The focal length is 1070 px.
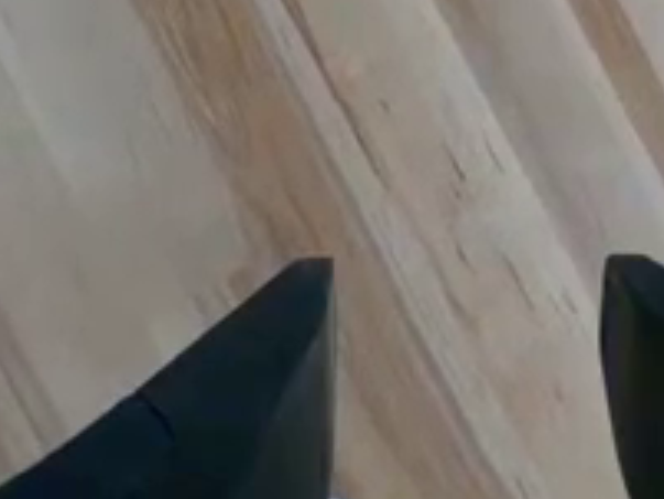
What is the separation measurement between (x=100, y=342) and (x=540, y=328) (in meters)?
0.15

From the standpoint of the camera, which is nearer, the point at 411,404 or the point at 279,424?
the point at 279,424

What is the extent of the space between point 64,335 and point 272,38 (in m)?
0.12

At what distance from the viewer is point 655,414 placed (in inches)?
3.58

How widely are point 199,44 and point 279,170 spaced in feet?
0.16

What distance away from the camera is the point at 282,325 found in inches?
3.52

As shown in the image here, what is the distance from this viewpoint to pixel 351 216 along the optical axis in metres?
0.36

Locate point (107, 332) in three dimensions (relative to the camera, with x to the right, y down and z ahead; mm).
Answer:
(-70, 25, 345)

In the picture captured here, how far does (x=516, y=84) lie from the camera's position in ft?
1.21

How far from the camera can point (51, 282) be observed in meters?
0.34

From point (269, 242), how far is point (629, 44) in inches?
5.76

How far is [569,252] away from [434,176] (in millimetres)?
55

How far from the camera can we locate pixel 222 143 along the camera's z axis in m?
0.35

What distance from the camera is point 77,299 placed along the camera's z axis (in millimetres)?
343

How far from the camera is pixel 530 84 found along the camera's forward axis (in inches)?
14.53

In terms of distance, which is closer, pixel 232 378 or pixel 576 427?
pixel 232 378

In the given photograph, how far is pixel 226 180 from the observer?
35.1cm

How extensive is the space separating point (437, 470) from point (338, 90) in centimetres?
13.0

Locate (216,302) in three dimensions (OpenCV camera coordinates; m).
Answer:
(-0.037, 0.016, 0.351)

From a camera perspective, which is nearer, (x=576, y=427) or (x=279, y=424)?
(x=279, y=424)

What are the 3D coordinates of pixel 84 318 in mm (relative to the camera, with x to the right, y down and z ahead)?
(-77, 21, 344)
